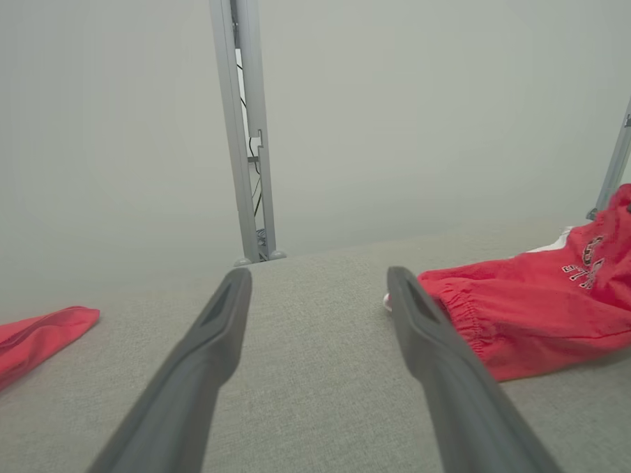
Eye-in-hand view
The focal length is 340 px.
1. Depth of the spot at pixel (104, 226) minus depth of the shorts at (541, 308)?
Roughly 39.7 cm
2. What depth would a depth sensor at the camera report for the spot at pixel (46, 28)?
Roughly 51.4 cm
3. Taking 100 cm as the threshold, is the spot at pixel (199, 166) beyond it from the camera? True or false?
False
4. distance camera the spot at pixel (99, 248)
Roughly 65.5 cm
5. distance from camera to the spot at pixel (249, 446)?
Roughly 20.8 cm
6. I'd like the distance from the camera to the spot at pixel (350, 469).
Roughly 19.3 cm
